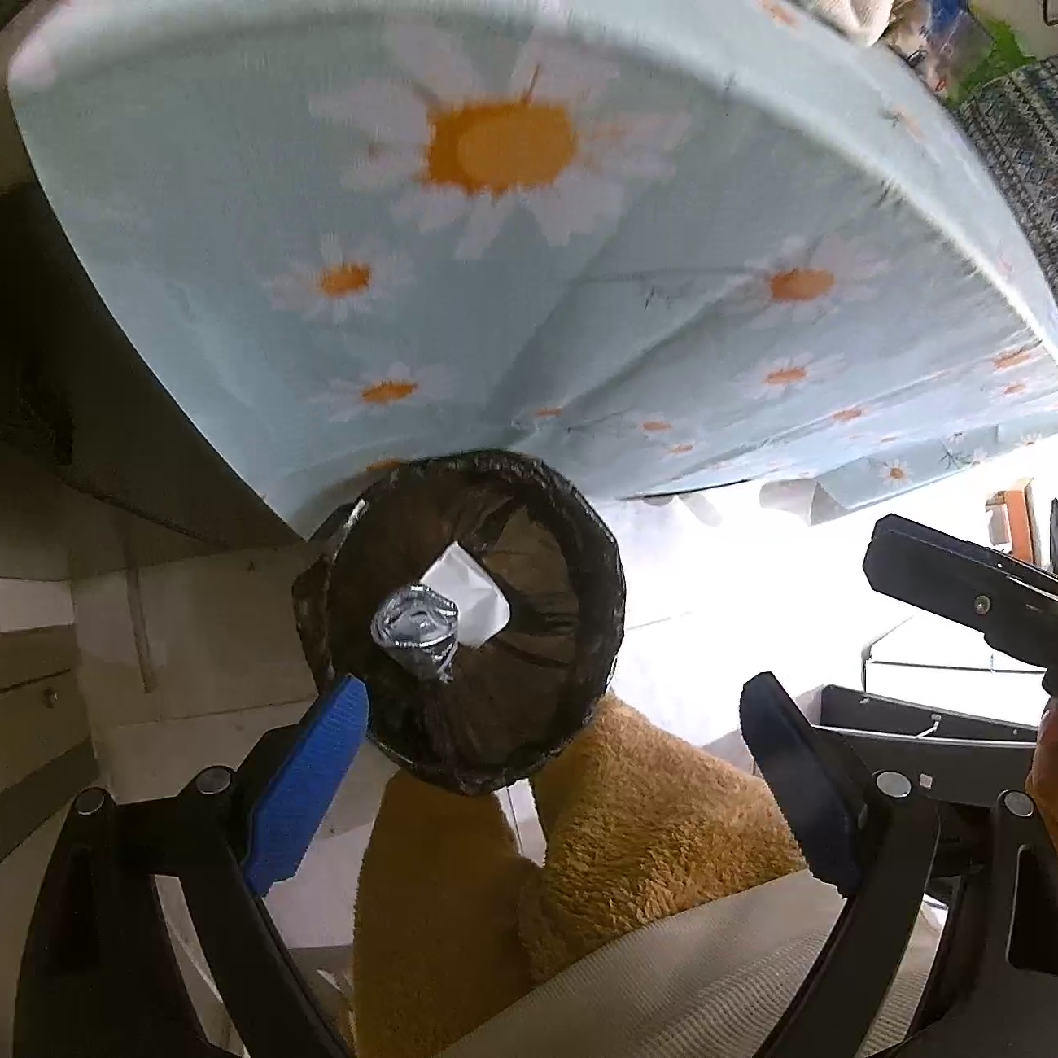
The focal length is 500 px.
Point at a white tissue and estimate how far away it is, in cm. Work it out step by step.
Position in the image: (457, 578)
Endpoints: (437, 559), (493, 635)
Size in pixels = √((493 - 437)² + (635 - 559)²) = 94 px
Physical size ≈ 8.6 cm
Depth = focal length · physical size / size in pixels = 500 · 8.6 / 94 = 45.7 cm
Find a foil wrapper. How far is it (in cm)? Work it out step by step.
Position in the image: (417, 622)
Endpoints: (382, 602), (454, 653)
Size in pixels = √((454 - 382)² + (653 - 602)²) = 88 px
Physical size ≈ 7.5 cm
Depth = focal length · physical size / size in pixels = 500 · 7.5 / 88 = 42.6 cm
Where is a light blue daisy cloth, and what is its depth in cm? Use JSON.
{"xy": [638, 244], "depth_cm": 10.5}
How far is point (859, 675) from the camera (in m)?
1.364
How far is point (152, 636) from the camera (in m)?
0.642
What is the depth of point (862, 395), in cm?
25.9
